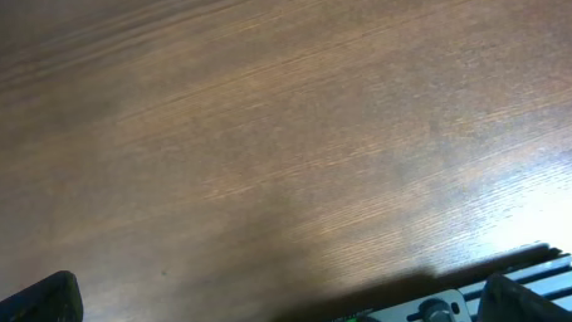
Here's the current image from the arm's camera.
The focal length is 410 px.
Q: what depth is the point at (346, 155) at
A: It's 39.5 centimeters away.
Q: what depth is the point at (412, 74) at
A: It's 38.9 centimeters away.
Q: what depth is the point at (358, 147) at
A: It's 39.4 centimeters away.
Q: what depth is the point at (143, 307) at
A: It's 41.4 centimeters away.
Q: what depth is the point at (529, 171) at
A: It's 37.9 centimeters away.
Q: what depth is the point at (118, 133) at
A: It's 41.8 centimeters away.
